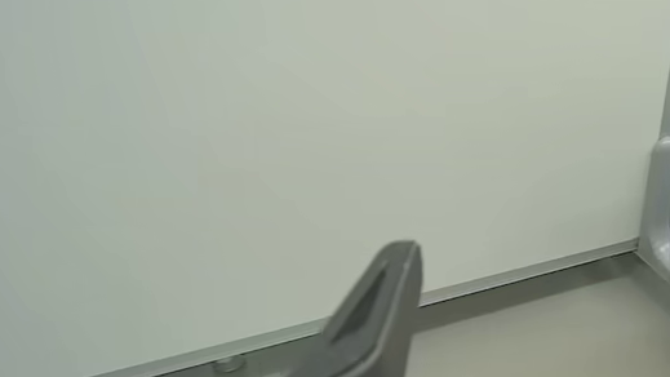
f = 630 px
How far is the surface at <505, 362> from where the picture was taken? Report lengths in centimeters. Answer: Approx. 80.5 centimeters
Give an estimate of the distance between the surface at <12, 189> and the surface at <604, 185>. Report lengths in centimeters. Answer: Approx. 65.5 centimeters
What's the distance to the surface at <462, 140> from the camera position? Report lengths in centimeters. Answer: Approx. 74.2 centimeters
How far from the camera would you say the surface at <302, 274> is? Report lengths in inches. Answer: Approx. 30.4 inches
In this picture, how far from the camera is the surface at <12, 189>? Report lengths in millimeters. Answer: Approx. 673 millimeters
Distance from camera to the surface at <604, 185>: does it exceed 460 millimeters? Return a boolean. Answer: True
